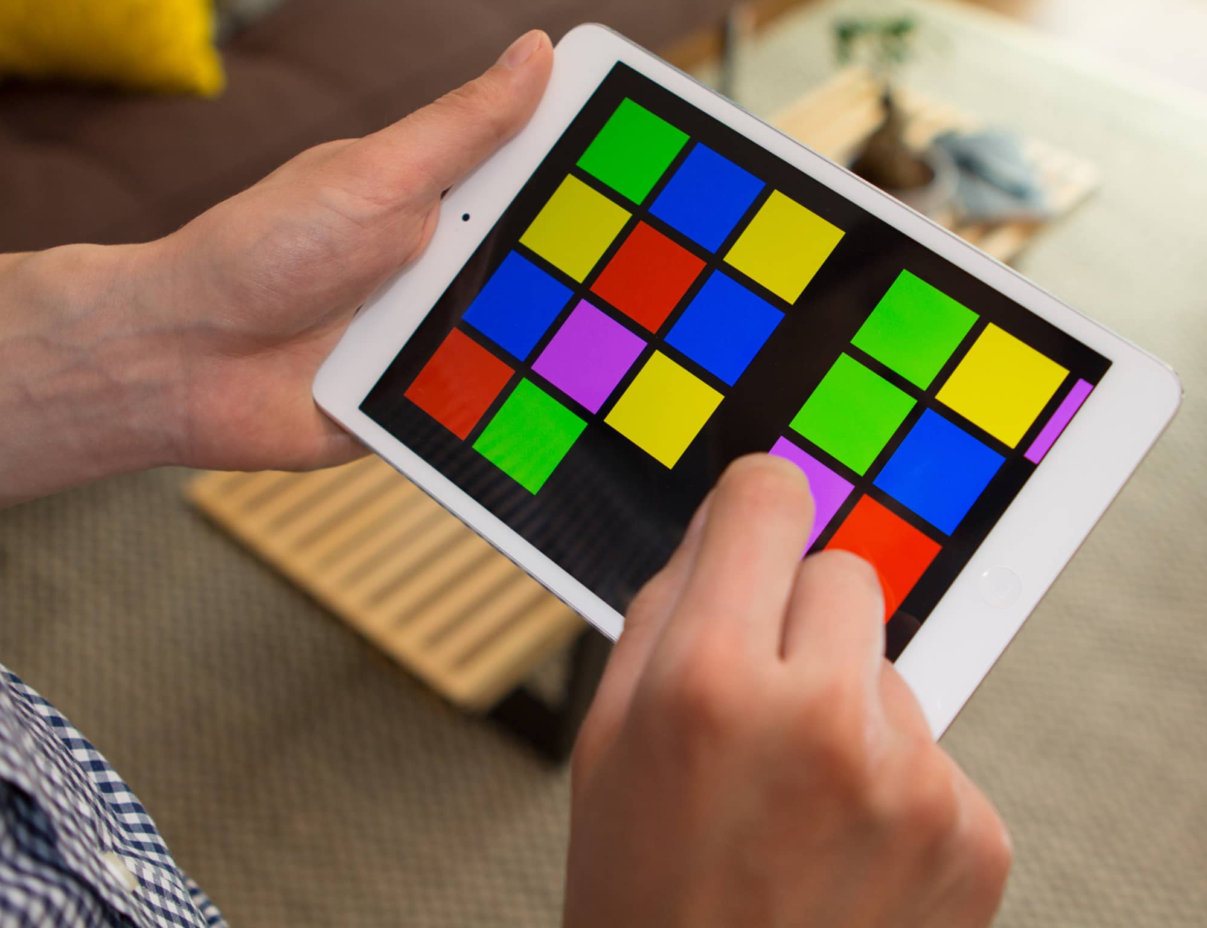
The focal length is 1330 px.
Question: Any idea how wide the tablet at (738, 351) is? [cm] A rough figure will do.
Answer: about 14 cm

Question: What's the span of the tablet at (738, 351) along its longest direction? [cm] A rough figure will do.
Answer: about 21 cm

